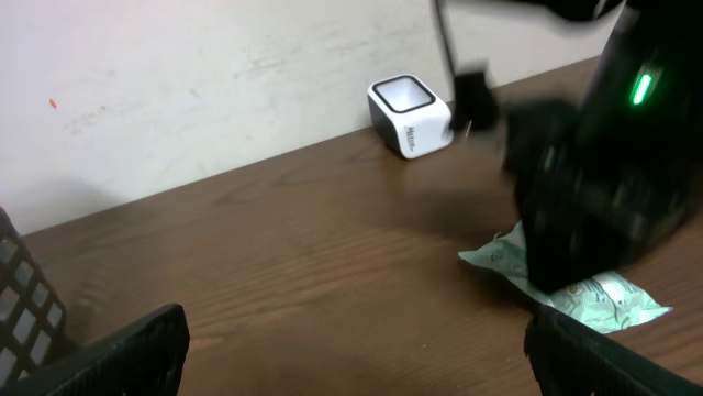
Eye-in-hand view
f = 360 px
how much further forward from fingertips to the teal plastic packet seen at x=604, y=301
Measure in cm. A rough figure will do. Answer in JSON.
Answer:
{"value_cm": 13}
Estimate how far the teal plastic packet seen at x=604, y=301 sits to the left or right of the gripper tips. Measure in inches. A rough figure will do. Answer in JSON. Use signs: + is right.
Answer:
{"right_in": 7}
